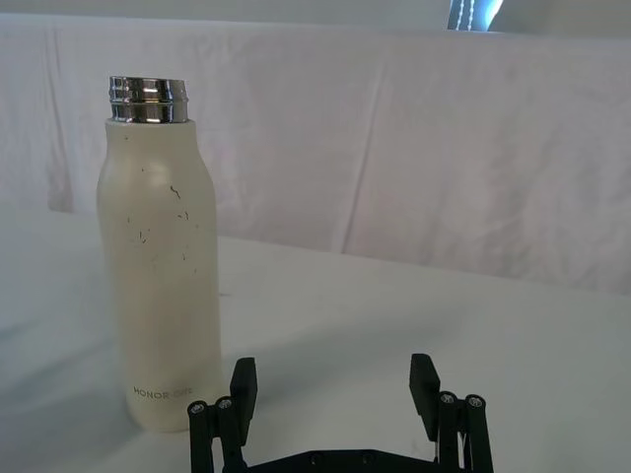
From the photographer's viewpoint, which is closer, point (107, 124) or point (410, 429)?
point (107, 124)

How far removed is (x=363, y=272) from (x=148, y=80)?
376 millimetres

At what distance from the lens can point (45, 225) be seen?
609 millimetres

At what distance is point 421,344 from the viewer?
0.376 meters

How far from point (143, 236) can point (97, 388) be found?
0.164 metres

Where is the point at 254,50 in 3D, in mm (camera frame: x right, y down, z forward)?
(-90, -268, 539)

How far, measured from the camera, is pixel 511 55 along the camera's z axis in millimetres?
479

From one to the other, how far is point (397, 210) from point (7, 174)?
2.305ft

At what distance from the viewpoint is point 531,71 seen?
48.0cm

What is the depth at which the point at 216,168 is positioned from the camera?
2.007 feet

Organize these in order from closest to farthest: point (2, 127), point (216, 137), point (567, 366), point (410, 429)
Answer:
point (410, 429)
point (567, 366)
point (216, 137)
point (2, 127)

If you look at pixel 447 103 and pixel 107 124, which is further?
pixel 447 103

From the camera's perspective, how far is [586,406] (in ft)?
1.014

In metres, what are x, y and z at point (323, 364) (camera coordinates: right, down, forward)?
(0.004, 0.107, 0.341)

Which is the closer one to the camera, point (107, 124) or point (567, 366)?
point (107, 124)

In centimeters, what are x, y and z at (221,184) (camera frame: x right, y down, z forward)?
(-15.6, -9.3, 62.0)

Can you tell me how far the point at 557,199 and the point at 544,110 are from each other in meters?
0.121

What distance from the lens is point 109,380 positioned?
0.303 metres

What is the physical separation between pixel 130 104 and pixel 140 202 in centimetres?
5.0

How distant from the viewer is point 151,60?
57.4cm

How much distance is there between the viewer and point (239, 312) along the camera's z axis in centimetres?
40.8

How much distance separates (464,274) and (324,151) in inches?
10.37

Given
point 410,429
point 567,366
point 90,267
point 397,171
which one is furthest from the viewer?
point 397,171
